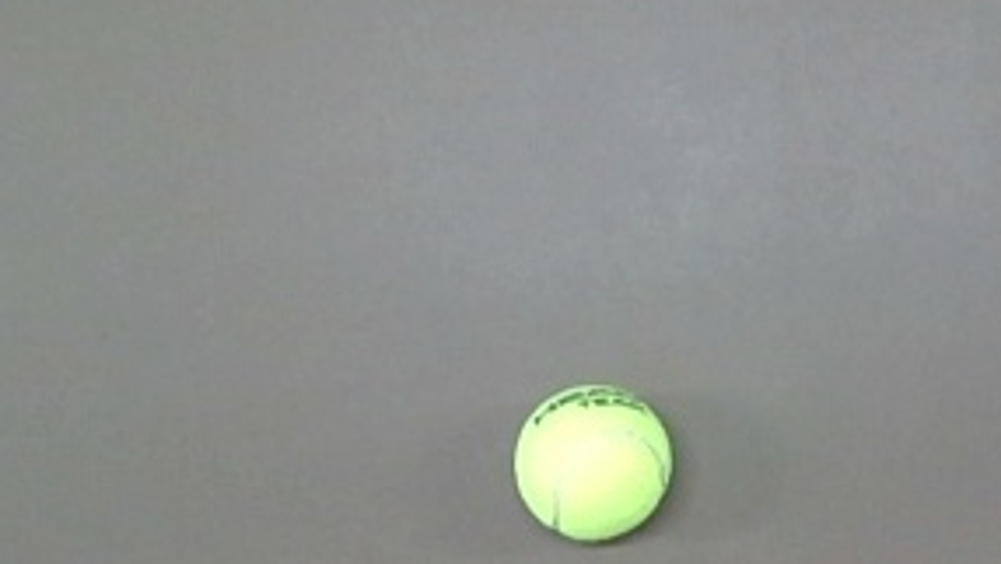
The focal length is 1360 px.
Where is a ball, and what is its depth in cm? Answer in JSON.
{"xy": [596, 464], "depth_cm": 56.0}
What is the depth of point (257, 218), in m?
0.62
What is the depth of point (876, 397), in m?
0.61
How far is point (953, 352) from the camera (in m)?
0.61
